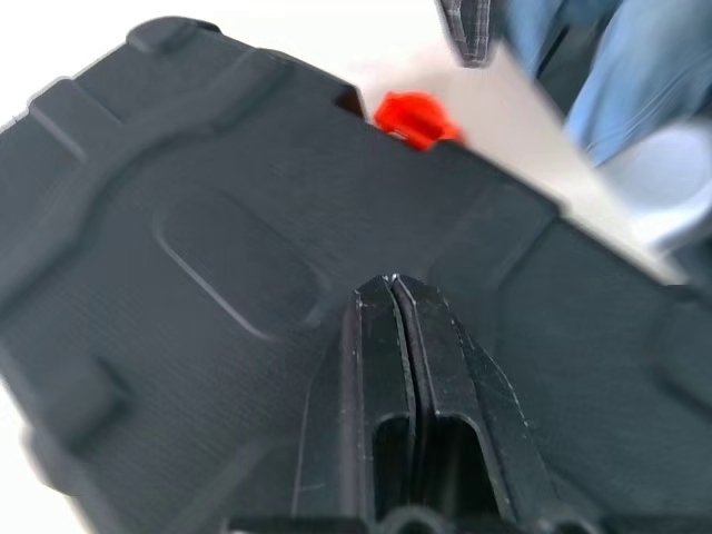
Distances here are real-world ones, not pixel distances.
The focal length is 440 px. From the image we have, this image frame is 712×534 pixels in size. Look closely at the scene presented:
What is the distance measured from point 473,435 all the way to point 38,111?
17.7 centimetres

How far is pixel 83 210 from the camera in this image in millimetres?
125

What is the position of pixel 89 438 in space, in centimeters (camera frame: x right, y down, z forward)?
(-5.8, 3.7, 9.5)

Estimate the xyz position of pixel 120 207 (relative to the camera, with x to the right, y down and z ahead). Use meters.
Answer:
(-0.068, -0.018, 0.126)

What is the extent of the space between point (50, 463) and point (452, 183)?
4.65 inches

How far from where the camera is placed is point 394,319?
0.243ft

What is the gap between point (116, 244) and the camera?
119 mm

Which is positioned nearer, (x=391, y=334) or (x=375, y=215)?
(x=391, y=334)

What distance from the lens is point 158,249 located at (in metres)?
0.12

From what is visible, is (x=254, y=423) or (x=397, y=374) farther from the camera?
(x=254, y=423)

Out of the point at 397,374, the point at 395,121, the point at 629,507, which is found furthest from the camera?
the point at 395,121

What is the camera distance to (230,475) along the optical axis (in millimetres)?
89

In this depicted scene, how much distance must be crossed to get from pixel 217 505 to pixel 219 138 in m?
0.10

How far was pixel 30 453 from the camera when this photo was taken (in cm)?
10.0

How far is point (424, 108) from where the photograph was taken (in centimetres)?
14.2

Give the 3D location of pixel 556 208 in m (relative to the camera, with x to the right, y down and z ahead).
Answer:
(0.054, -0.016, 0.116)

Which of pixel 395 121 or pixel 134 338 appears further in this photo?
pixel 395 121

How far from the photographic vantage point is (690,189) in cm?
31.1

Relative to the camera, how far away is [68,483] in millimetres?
93

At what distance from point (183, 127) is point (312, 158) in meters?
0.05

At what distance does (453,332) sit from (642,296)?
61 millimetres

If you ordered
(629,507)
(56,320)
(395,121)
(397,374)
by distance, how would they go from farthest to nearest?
(395,121) → (56,320) → (629,507) → (397,374)
